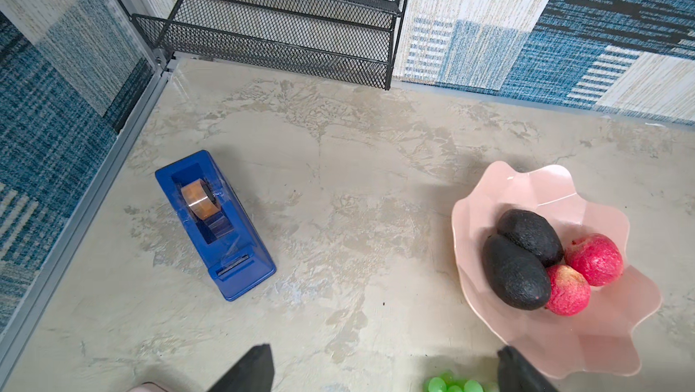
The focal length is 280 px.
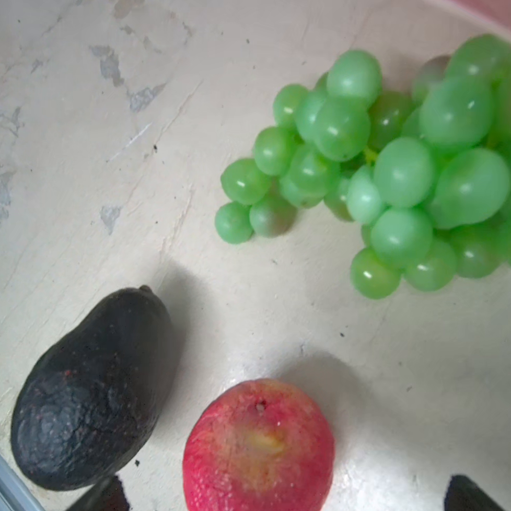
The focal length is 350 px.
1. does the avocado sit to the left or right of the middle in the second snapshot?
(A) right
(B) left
(B)
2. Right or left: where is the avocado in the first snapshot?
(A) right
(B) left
(A)
